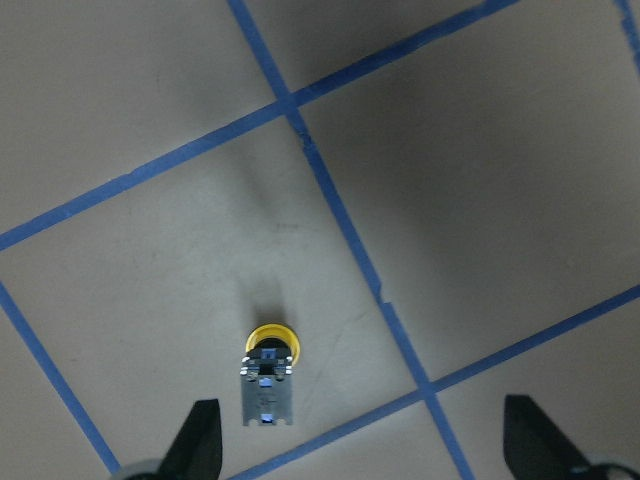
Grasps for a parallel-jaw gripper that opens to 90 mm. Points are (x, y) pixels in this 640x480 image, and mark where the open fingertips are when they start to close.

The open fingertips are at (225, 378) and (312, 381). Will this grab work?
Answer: Yes

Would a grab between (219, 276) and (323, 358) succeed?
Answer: No

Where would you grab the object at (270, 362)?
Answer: [[228, 378], [309, 374]]

